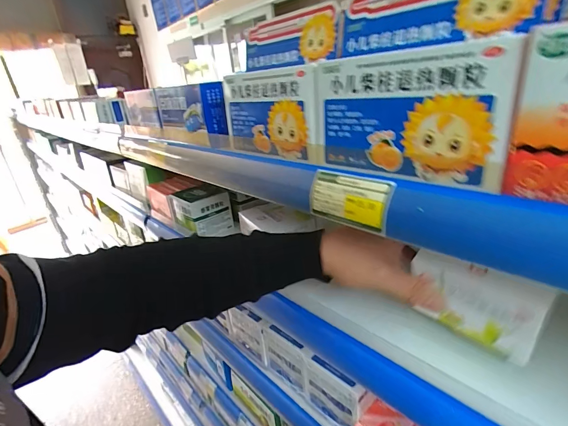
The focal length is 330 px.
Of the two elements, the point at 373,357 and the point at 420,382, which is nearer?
the point at 420,382

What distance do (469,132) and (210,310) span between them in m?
0.299

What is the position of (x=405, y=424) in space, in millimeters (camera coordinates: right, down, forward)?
(148, 257, 400)

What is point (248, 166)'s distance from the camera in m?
0.352

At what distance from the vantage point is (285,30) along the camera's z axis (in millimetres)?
330

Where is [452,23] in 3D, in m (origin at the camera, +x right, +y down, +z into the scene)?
(0.111, -0.125, 0.216)

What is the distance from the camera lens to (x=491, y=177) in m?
0.193

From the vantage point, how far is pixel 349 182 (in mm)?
258

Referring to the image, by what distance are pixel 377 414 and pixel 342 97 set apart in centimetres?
39.2

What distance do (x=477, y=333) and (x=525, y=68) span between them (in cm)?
22.1

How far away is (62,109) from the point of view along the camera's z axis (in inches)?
38.16

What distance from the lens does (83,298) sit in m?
0.332

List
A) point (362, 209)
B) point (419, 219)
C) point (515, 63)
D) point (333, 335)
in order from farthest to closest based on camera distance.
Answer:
point (333, 335) > point (362, 209) > point (419, 219) > point (515, 63)

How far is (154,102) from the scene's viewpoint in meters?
0.500

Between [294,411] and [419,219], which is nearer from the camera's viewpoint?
[419,219]

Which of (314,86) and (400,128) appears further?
(314,86)

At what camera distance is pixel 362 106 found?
0.243 metres

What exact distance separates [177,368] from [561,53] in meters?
1.214

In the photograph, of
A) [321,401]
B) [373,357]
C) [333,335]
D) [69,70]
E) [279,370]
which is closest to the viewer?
[373,357]

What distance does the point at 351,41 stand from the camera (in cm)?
27.5

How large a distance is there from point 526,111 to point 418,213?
7.8 cm

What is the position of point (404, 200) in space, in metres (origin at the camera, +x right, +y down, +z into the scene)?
(0.082, -0.009, 0.224)

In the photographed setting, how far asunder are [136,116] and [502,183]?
0.552 m
